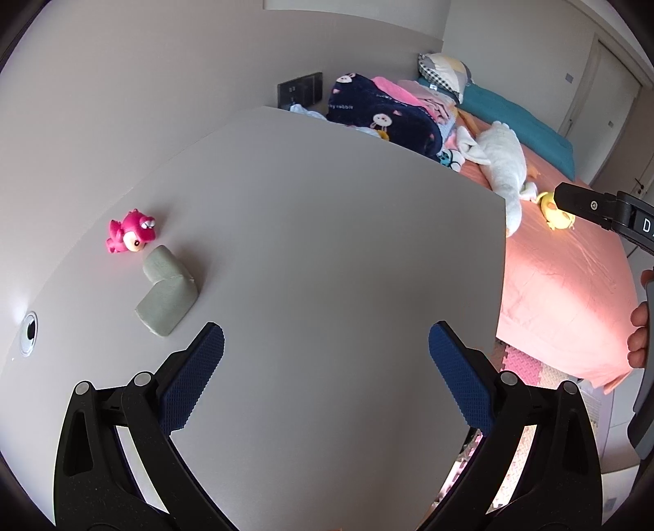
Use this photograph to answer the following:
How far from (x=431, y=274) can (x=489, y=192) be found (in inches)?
8.76

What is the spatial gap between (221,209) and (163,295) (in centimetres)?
12.9

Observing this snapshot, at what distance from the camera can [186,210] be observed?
0.857ft

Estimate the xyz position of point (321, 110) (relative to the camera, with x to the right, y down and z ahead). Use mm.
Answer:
(-18, -420, 619)

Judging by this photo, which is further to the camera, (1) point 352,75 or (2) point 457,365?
(1) point 352,75

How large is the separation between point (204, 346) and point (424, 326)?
0.180m

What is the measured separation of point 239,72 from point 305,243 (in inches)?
14.19

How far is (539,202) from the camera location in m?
0.828

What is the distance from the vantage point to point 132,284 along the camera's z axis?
20.1 centimetres

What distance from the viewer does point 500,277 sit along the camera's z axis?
244mm

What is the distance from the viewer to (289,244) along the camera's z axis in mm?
244

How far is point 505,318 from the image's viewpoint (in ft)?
2.729

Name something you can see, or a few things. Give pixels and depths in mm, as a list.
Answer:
- grey-green L-shaped foam corner guard (167, 292): 172 mm
- small pink rubber monster toy (131, 237): 199 mm

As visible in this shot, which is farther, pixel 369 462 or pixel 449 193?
pixel 449 193

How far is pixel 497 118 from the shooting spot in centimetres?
125.6

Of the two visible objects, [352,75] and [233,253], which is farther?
[352,75]

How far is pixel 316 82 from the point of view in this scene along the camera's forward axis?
53.1 centimetres

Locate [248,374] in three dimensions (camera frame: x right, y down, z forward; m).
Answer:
(-0.061, 0.087, 0.172)
